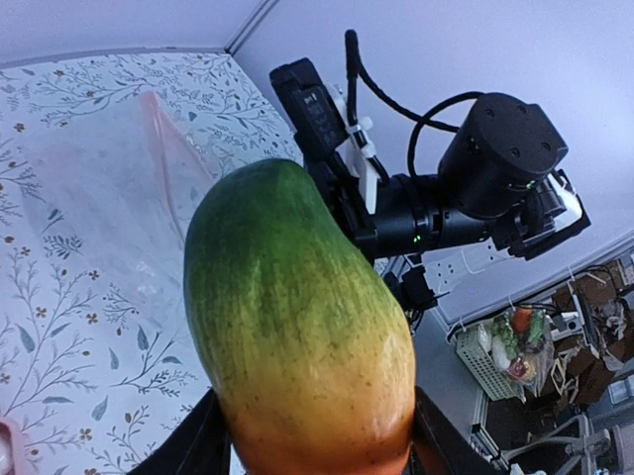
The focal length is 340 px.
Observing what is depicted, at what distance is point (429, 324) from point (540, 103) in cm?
60.8

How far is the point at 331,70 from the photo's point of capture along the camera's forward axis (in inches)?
30.71

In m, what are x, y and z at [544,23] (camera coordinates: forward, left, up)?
(0.507, -0.493, 0.448)

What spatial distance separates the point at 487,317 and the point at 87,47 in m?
1.16

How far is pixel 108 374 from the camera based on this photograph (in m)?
0.31

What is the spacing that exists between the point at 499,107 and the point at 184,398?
1.381ft

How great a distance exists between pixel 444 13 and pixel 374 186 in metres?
0.66

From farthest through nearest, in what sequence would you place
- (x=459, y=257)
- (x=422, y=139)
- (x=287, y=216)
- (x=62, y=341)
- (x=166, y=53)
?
(x=422, y=139) → (x=166, y=53) → (x=459, y=257) → (x=62, y=341) → (x=287, y=216)

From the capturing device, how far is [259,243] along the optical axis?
0.282 feet

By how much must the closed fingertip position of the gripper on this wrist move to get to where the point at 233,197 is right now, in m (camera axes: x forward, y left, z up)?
(0.005, 0.024, 0.063)

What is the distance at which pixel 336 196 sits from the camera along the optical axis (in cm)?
20.5

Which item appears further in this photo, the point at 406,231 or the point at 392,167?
the point at 392,167

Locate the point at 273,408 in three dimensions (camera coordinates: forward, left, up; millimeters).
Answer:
(69, 9, -39)

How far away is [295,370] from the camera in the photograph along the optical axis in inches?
2.76

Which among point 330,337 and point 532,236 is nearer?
point 330,337

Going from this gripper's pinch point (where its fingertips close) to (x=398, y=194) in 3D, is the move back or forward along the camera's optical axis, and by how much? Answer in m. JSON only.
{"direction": "forward", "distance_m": 0.121}

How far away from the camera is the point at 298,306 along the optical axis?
3.02 inches

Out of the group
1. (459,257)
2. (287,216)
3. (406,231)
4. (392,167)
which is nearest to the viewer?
(287,216)

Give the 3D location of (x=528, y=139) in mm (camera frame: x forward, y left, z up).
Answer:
(156, -119, 52)

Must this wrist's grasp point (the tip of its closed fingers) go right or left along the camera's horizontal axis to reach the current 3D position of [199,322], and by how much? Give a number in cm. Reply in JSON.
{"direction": "left", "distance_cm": 2.9}

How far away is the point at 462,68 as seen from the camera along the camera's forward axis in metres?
0.64

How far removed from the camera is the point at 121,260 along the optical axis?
0.38 metres

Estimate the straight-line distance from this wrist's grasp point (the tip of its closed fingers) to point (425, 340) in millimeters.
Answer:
773

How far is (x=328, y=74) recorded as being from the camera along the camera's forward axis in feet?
2.58

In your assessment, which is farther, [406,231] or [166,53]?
[166,53]

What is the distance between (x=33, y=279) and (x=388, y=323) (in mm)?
397

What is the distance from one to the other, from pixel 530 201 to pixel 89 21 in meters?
0.71
